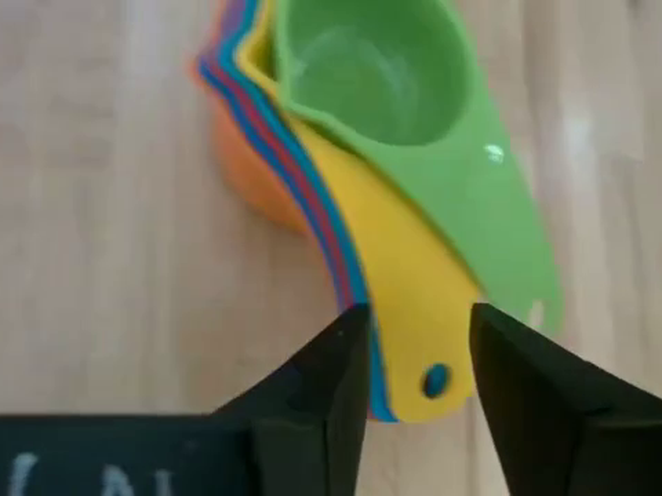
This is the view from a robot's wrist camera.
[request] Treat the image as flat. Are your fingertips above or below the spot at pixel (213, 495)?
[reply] above
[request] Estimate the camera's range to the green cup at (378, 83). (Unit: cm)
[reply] 13.3
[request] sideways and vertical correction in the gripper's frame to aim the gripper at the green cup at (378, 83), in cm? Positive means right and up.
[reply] (-1.1, 5.7)
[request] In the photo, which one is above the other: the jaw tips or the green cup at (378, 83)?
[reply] the green cup at (378, 83)
